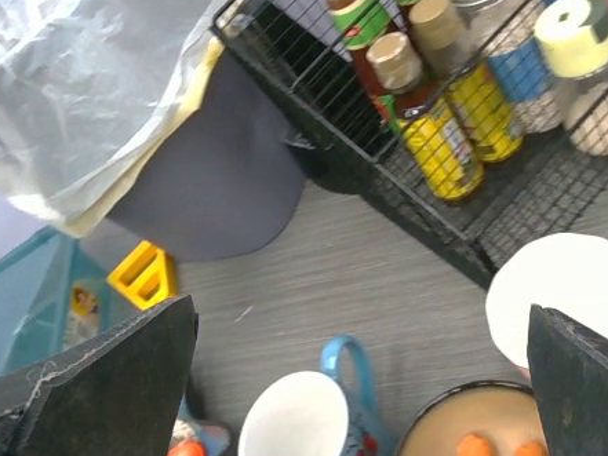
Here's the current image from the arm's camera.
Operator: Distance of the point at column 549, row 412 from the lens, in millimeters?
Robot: It's roughly 126 mm from the lens.
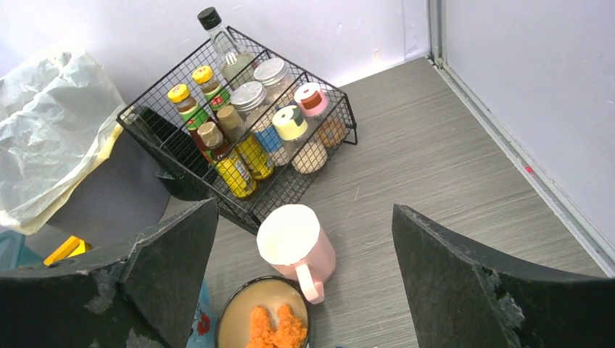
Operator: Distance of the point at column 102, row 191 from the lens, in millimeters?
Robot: It's roughly 540 mm from the lens.
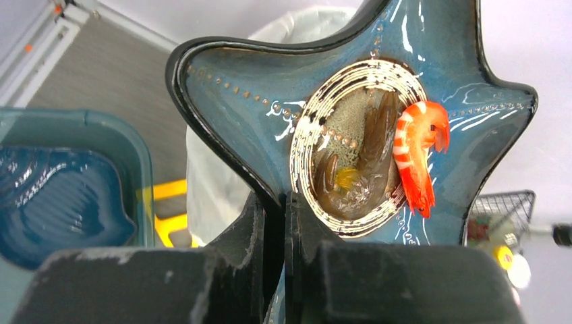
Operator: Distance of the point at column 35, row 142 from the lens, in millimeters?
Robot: It's roughly 389 mm from the lens.
